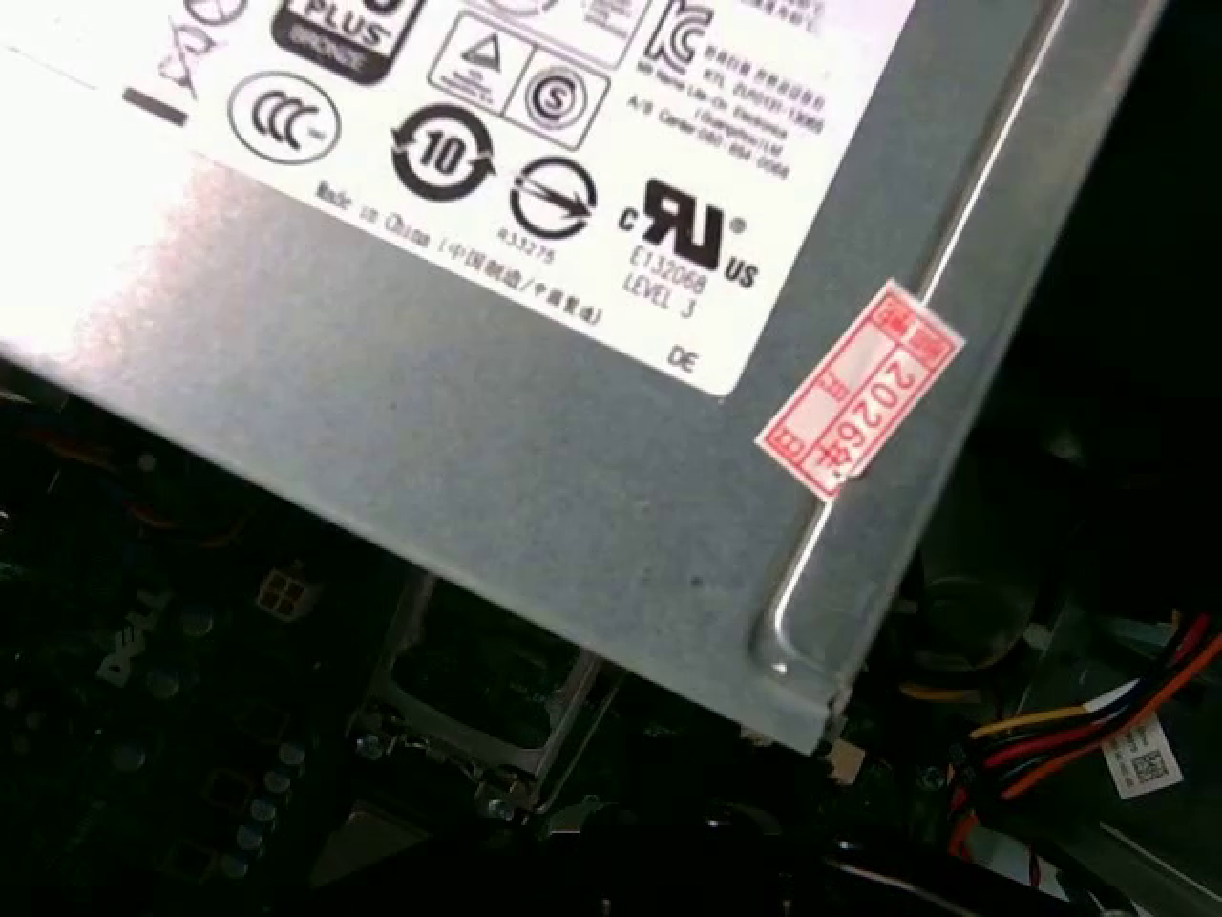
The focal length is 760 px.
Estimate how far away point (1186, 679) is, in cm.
15.1
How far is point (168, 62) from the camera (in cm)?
5.2
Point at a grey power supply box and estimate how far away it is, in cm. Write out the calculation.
Pixel: (573, 440)
Edge pixels: (41, 376), (993, 376)
Size in pixels = 993 - 41 = 952 px
Actual size ~ 6.6 cm
Distance = focal length * actual size / size in pixels = 760 * 6.6 / 952 = 5.3 cm
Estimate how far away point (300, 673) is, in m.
0.191
